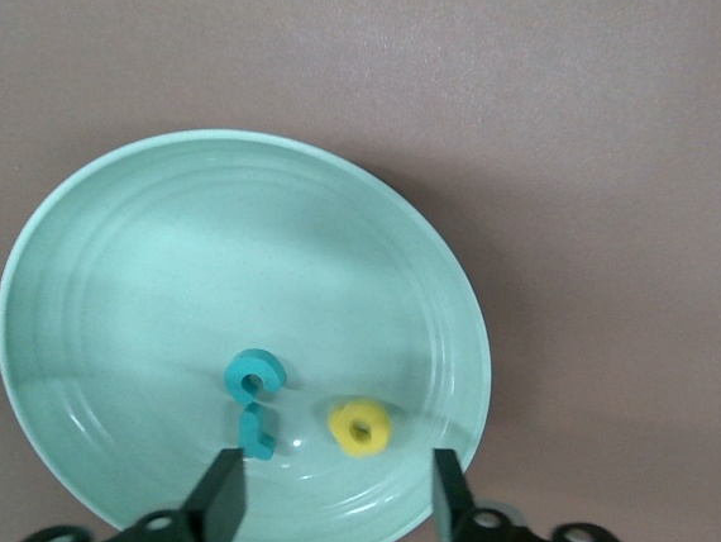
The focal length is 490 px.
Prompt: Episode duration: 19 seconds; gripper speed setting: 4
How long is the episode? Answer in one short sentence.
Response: The episode lasts 19 seconds.

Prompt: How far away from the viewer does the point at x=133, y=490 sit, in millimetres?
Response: 229 mm

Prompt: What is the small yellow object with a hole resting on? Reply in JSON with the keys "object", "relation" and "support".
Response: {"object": "small yellow object with a hole", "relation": "on", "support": "light green plate"}

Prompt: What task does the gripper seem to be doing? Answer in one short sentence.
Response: It seems to be picking up or placing small objects on a plate.

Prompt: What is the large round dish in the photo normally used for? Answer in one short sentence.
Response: It is normally used for serving or holding food.

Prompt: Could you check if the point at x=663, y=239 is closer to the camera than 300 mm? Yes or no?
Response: Yes

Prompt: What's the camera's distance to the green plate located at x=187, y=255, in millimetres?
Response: 205 mm

